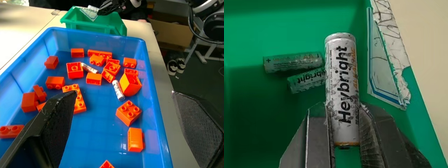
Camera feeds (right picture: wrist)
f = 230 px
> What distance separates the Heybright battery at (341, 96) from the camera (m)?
The Heybright battery at (341, 96) sits about 0.096 m away.
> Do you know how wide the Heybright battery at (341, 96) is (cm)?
It's about 1.3 cm across.
